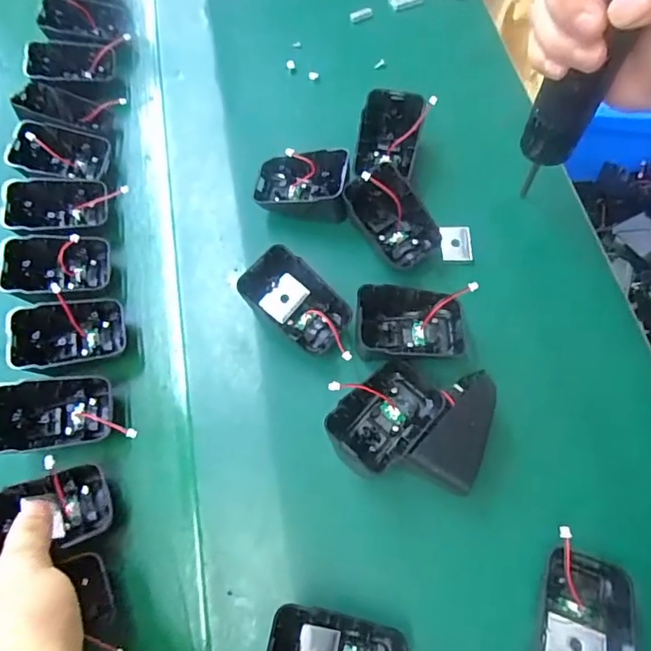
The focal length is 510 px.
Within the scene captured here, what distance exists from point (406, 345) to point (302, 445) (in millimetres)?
91

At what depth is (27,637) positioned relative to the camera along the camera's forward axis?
0.715ft

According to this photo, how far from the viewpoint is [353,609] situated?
0.938 ft

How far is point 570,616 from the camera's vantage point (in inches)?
10.33

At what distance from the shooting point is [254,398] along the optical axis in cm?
33.4

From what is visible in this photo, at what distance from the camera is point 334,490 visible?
12.33 inches

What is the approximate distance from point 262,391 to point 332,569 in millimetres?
115

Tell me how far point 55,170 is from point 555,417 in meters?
0.410

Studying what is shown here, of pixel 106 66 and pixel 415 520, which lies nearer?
pixel 415 520

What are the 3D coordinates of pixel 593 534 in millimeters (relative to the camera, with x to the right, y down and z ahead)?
(155, 121, 295)

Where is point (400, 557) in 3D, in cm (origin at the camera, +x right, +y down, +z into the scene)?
(4.4, 13.6, 30.0)

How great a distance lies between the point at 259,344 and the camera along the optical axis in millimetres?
346

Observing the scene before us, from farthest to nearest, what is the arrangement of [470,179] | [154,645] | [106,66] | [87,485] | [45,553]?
[106,66]
[470,179]
[87,485]
[154,645]
[45,553]

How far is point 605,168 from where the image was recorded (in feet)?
2.275

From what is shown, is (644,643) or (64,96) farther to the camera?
(64,96)

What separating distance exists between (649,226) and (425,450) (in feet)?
1.643

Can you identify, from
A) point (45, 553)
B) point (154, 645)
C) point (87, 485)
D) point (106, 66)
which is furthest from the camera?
point (106, 66)

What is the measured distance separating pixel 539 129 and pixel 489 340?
137 millimetres

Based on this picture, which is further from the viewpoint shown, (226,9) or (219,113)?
(226,9)

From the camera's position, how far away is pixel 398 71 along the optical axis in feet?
1.404

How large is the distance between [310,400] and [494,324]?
0.139 metres

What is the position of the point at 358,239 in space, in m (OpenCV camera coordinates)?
(0.024, -0.063, 0.373)

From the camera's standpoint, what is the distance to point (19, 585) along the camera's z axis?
0.235 meters
